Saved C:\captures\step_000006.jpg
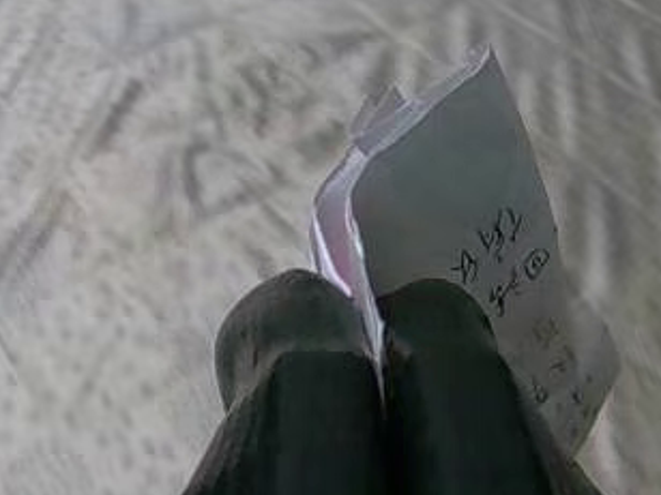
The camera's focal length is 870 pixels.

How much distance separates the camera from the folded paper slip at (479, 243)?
Roughly 0.116 meters from the viewpoint.

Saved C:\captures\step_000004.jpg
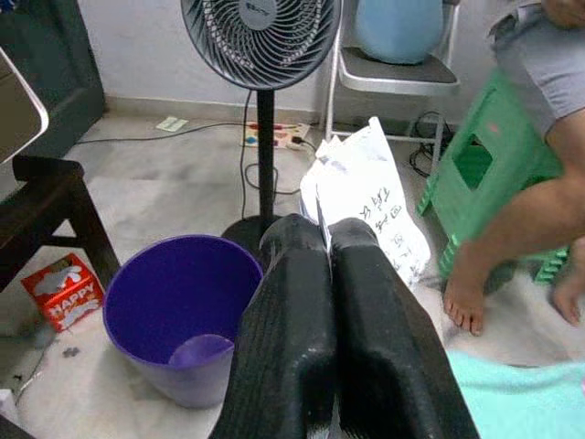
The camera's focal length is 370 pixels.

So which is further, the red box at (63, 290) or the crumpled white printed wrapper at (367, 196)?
The red box is the more distant one.

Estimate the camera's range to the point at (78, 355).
Close to 0.863 meters.

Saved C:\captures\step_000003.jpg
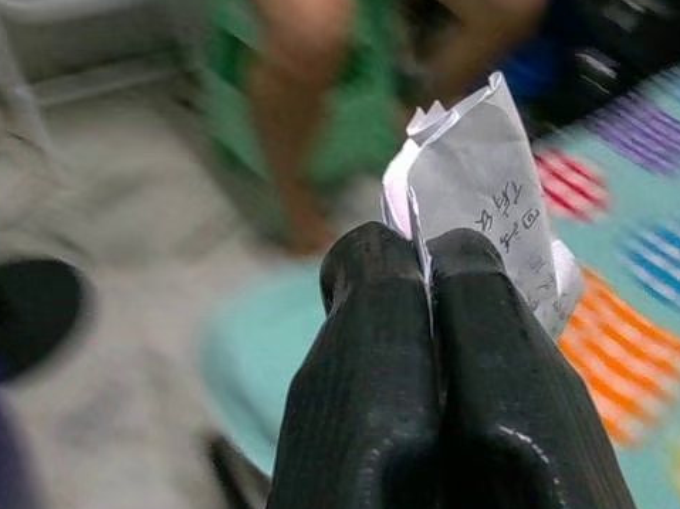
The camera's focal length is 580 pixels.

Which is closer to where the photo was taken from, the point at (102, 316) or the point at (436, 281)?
The point at (436, 281) is nearer the lens.

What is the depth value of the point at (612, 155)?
Close to 0.640 meters.

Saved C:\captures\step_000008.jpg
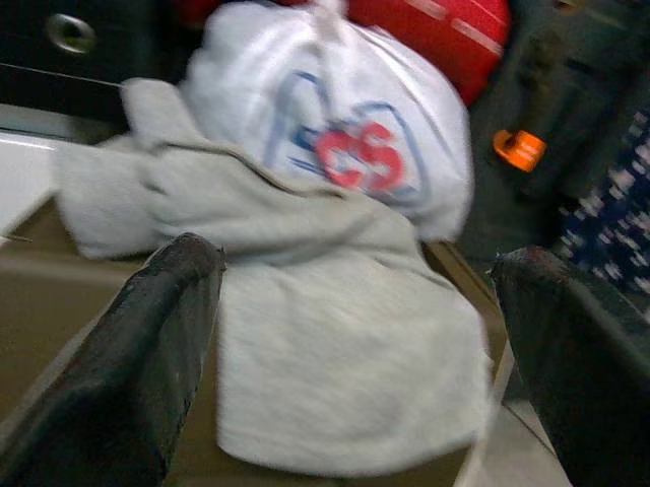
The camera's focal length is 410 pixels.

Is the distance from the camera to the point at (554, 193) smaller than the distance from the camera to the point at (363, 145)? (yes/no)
No

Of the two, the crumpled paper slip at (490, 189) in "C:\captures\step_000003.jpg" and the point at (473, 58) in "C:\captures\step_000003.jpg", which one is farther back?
The point at (473, 58) in "C:\captures\step_000003.jpg" is more distant.

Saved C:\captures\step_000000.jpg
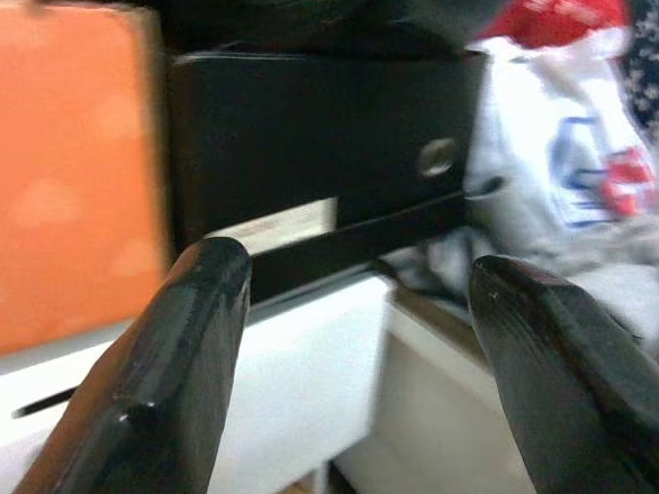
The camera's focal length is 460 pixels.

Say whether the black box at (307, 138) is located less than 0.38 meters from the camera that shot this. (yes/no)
Yes

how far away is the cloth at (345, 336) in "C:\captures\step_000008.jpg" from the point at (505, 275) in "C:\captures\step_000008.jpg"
Looks like 0.184 meters.

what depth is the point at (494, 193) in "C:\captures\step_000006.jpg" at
0.119 meters from the camera.

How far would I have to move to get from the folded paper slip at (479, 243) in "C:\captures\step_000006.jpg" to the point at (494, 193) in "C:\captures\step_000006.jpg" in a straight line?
Around 0.008 meters, point to point.

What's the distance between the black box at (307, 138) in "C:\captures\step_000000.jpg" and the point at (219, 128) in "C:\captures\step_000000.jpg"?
Approximately 0.046 meters.

